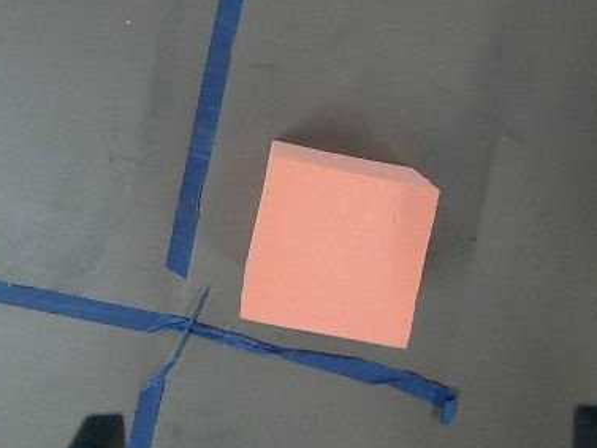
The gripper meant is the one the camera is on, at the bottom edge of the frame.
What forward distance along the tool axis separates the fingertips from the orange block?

0.102 m

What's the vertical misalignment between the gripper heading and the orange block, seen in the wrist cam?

up by 0.022 m

